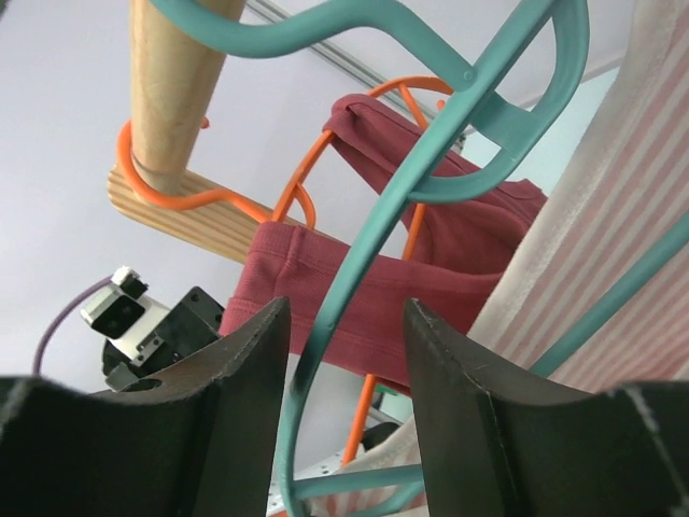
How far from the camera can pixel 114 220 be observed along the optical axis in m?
0.785

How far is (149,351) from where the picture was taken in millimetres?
419

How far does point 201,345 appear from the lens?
1.348 feet

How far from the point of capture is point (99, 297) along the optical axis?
40.1 centimetres

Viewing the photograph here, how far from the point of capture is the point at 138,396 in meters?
0.066

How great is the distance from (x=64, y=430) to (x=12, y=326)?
0.871 meters

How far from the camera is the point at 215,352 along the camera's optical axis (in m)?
0.096

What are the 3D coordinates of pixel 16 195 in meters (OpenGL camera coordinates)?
(-0.581, 0.115, -0.727)

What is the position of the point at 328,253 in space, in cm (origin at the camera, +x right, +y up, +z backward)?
(-1.2, 0.4, -24.6)

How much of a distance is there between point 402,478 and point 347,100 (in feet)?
0.738

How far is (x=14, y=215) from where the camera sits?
72.2 cm

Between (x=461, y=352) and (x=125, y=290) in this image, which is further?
(x=125, y=290)

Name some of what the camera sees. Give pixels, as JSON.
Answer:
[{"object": "teal hanger bar", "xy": [343, 282]}]

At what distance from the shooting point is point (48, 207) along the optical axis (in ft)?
2.441

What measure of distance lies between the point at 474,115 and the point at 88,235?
0.830m

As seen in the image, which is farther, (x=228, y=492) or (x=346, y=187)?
(x=346, y=187)

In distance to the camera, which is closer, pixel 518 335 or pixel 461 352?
pixel 461 352

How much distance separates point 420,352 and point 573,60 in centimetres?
8.4
